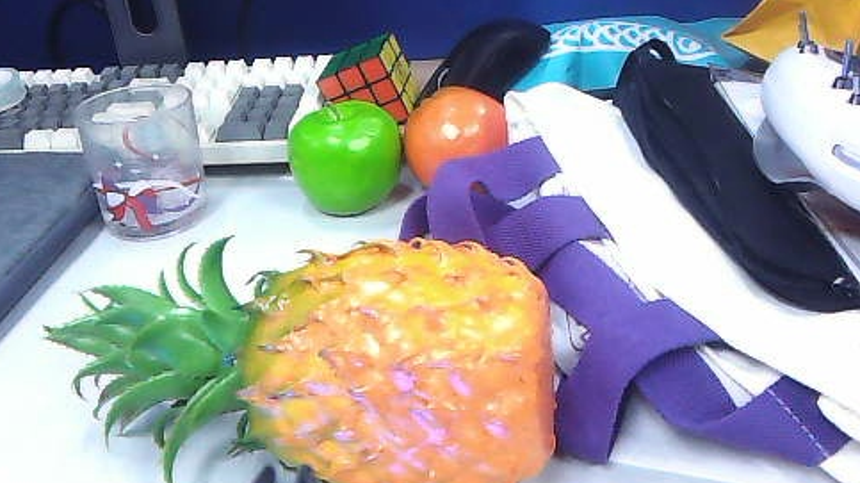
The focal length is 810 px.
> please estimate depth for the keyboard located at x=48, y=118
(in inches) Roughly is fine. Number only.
27
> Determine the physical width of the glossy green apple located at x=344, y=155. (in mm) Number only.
78
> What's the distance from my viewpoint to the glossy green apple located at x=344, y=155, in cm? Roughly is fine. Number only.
54
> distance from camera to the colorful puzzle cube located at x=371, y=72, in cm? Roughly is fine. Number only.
63
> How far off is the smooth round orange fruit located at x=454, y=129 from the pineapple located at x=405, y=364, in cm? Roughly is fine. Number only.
26
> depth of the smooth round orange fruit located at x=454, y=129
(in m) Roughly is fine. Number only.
0.53
